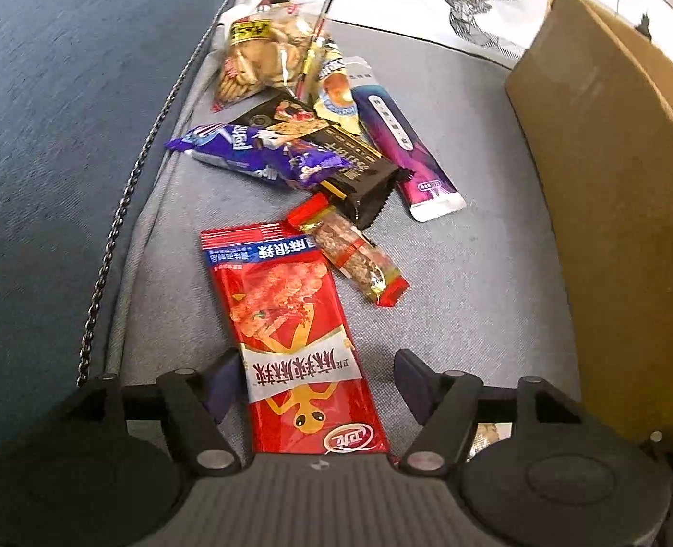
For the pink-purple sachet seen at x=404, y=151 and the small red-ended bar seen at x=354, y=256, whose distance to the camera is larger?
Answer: the pink-purple sachet
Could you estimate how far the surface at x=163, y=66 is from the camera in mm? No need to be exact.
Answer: 166 mm
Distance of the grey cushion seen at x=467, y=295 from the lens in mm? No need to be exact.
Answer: 197 mm
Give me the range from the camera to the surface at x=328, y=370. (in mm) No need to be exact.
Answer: 157 mm
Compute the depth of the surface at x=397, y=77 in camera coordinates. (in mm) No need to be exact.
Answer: 268 mm
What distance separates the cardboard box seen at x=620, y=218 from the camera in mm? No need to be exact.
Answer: 159 mm
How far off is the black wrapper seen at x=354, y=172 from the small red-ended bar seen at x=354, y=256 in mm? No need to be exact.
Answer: 52 mm
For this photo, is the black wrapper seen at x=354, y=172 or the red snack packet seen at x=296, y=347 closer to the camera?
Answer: the red snack packet
